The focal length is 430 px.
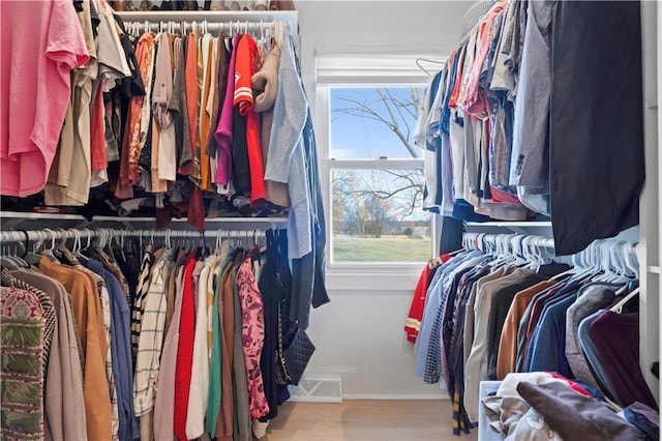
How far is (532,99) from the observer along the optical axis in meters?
1.01

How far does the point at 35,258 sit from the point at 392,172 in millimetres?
1698

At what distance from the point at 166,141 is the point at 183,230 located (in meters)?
0.63

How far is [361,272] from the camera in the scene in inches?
92.8

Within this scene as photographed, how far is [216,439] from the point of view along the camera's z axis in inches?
61.6

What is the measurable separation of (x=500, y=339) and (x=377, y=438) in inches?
33.6

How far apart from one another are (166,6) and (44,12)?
0.87 m

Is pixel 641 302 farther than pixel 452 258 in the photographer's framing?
No

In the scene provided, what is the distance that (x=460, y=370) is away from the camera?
1.49 m

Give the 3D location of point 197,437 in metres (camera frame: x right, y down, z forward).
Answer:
(-0.45, 0.73, 1.46)

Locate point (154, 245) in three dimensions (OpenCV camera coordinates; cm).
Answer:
(-74, 11, 182)

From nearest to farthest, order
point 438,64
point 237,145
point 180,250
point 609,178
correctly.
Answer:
point 609,178 < point 237,145 < point 180,250 < point 438,64

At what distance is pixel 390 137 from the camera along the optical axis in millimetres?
2430

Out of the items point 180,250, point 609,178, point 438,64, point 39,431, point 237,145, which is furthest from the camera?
point 438,64

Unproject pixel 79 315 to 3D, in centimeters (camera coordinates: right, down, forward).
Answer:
(-76, 29, 130)

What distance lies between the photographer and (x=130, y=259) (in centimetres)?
173

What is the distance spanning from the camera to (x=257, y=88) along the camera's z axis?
148cm

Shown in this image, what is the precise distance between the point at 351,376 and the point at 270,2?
185cm

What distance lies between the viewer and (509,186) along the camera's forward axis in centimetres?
121

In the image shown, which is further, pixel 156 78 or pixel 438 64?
pixel 438 64

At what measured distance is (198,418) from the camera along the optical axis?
4.82 feet

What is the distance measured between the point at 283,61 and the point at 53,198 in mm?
851

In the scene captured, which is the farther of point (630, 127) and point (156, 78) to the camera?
point (156, 78)
